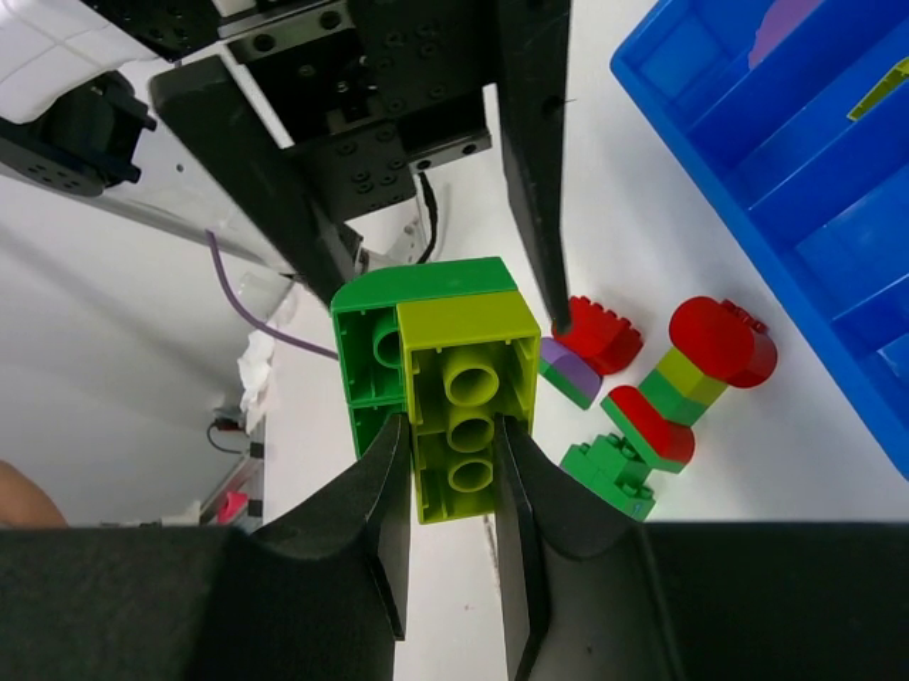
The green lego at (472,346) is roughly 3.1 cm across.
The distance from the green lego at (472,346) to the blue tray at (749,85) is 31.6 cm.
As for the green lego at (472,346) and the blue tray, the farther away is the blue tray.
